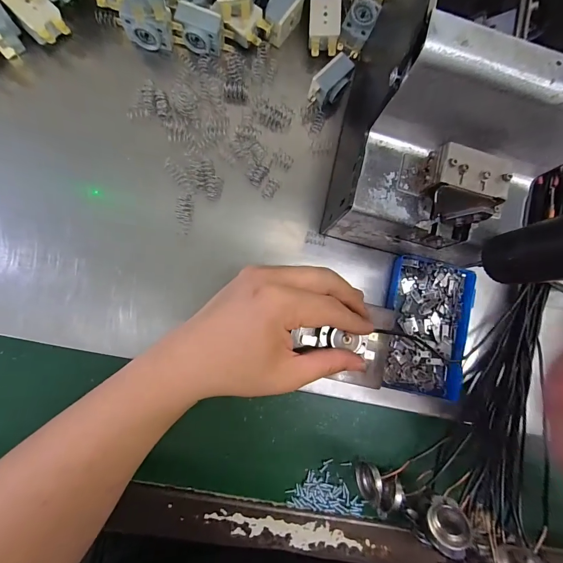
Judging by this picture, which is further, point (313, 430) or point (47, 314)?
point (313, 430)

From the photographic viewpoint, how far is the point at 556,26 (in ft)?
0.68

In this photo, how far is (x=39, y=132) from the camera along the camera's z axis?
0.922ft

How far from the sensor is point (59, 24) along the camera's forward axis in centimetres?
26.2

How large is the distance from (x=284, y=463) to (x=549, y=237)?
0.26 m

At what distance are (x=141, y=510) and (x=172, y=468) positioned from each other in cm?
3.7

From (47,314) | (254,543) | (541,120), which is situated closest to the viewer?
(541,120)

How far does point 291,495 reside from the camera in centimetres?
28.5

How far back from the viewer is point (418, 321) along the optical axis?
283 mm

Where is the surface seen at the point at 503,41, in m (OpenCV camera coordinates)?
(0.106, -0.115, 0.155)

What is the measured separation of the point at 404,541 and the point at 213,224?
331 millimetres

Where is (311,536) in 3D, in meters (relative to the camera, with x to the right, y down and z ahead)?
(0.026, 0.221, 0.281)

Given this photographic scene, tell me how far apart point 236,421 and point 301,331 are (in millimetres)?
106

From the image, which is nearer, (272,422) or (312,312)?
(312,312)

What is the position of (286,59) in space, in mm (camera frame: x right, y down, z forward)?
(4, -204, 297)

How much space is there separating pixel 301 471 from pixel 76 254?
26.3 centimetres

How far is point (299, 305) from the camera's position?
0.20m

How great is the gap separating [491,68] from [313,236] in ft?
0.53

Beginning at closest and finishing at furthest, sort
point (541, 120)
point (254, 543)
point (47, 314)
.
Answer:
point (541, 120), point (47, 314), point (254, 543)

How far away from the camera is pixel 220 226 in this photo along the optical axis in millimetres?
299

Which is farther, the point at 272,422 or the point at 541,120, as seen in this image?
the point at 272,422

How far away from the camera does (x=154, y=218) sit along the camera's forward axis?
0.27 m

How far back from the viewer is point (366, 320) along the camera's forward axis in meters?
0.24
